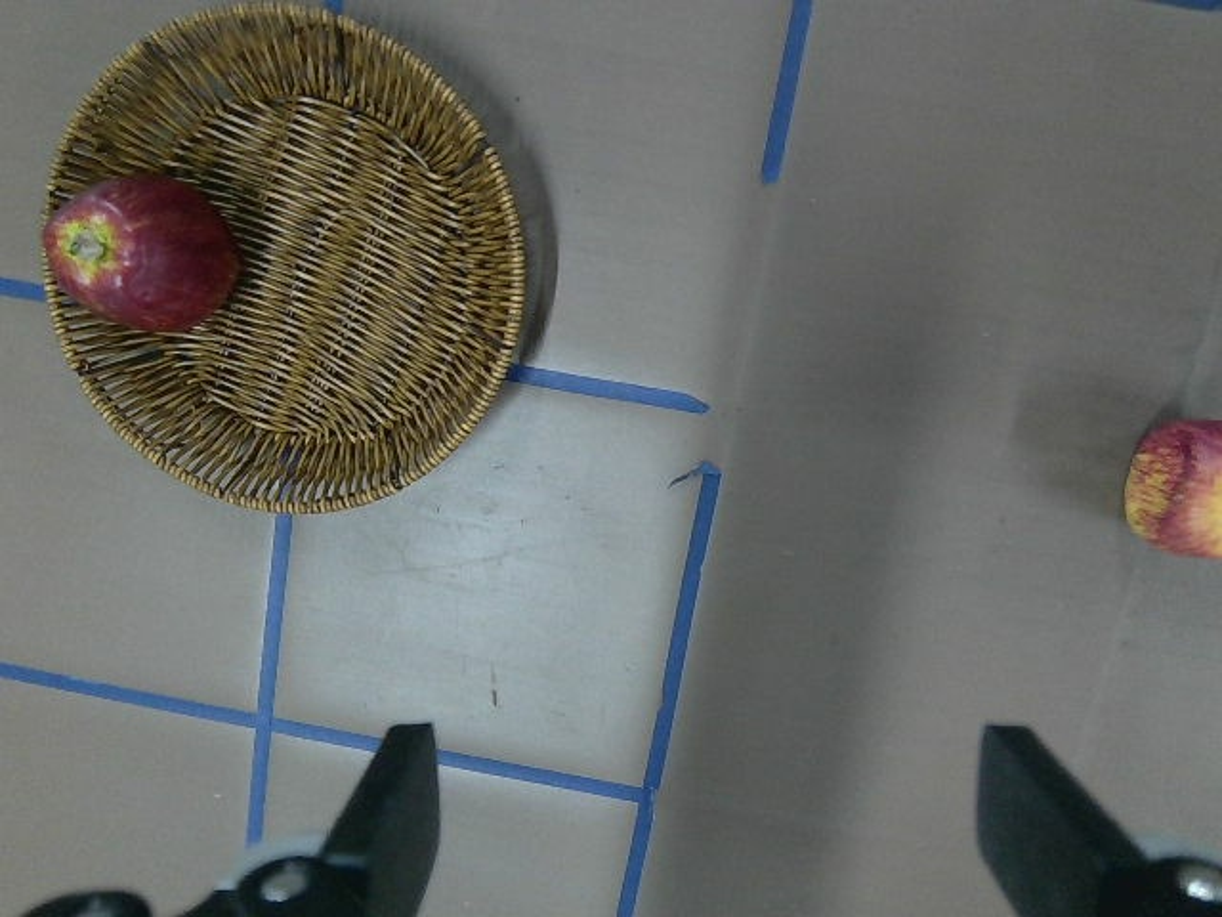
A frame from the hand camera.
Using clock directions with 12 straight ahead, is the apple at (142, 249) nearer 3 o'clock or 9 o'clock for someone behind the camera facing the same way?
9 o'clock
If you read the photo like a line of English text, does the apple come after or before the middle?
before
